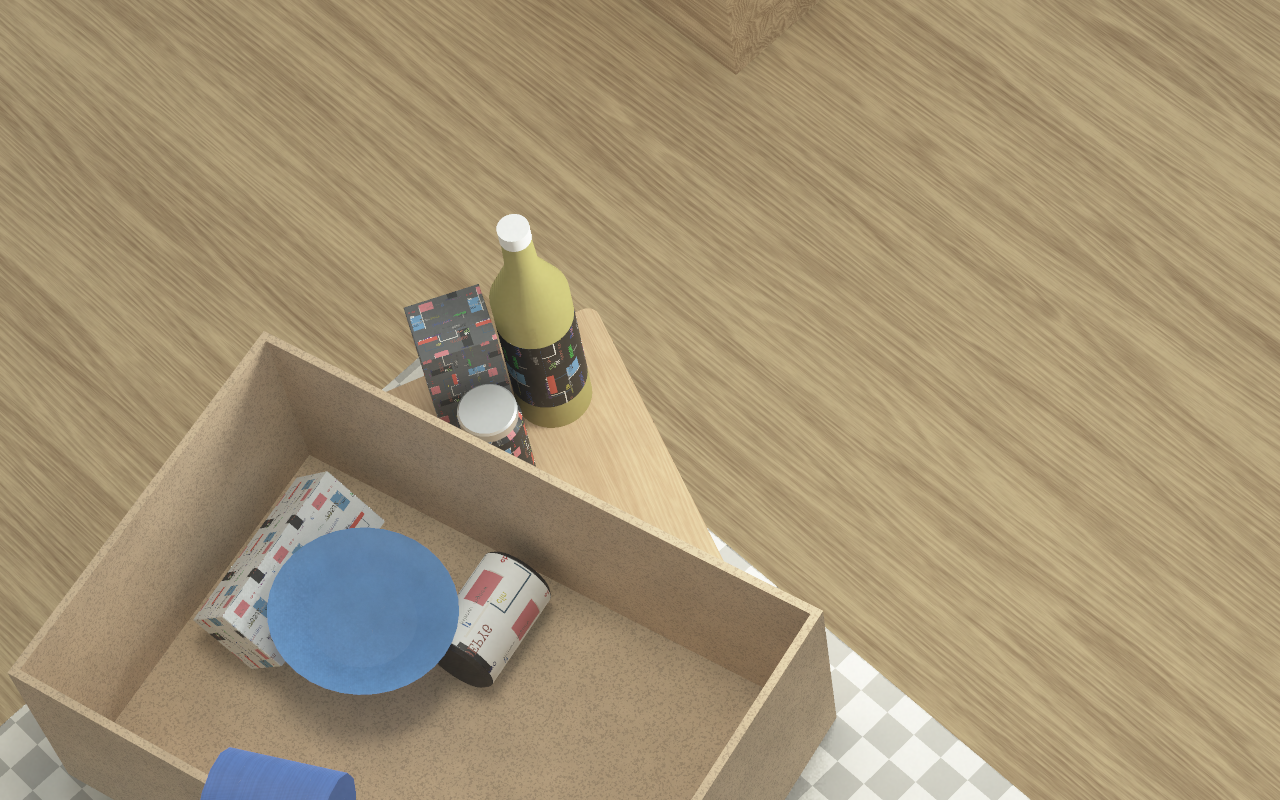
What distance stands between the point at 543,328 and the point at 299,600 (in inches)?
13.36

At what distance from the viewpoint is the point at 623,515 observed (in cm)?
303.9

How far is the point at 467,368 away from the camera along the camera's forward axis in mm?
3215

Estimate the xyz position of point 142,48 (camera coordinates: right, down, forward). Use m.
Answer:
(-0.661, -0.467, 4.555)

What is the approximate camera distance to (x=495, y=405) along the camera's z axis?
321.1 cm

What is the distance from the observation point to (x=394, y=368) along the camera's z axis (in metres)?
4.264

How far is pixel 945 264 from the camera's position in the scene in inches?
167.62

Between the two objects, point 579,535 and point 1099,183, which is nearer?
point 579,535

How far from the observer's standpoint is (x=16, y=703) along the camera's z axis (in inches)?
160.74

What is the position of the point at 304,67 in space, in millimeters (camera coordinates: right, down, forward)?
(-442, -438, 4512)

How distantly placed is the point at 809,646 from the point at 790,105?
60.63 inches

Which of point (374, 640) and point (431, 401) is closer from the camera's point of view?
point (374, 640)

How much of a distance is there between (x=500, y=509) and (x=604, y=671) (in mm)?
181

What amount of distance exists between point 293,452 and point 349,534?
0.151 metres

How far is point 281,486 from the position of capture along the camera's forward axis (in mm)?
3331

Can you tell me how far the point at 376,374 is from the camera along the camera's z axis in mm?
4262
